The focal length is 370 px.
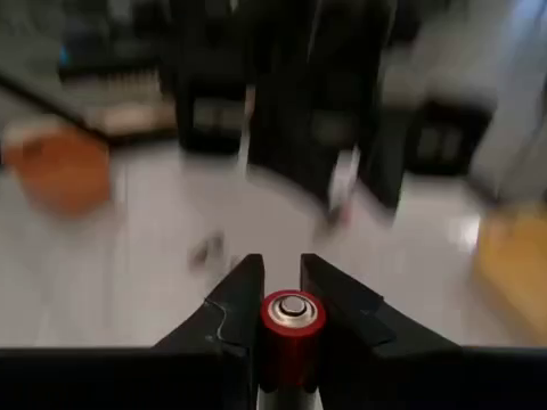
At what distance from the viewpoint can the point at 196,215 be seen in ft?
1.644

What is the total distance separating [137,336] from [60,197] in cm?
24.6

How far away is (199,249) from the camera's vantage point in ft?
1.491

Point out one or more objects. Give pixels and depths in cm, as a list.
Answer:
- red battery [290, 325]: 7.8 cm

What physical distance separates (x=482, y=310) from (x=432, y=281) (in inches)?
2.11

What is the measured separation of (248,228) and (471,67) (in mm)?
3108

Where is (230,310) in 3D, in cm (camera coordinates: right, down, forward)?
(-0.8, 2.0, 6.9)

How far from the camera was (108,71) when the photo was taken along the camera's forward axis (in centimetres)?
85.9

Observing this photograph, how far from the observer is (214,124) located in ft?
0.732

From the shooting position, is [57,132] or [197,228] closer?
[197,228]

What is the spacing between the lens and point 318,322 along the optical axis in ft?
0.258

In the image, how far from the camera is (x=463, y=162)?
0.250 metres

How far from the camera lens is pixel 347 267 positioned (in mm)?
440

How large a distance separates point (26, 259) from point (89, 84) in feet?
1.863

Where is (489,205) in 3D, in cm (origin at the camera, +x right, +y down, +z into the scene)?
(29.2, 0.1, 52.3)

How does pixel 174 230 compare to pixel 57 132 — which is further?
pixel 57 132

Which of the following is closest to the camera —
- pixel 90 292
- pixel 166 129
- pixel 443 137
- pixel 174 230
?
pixel 443 137

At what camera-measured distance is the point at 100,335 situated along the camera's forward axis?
365 mm
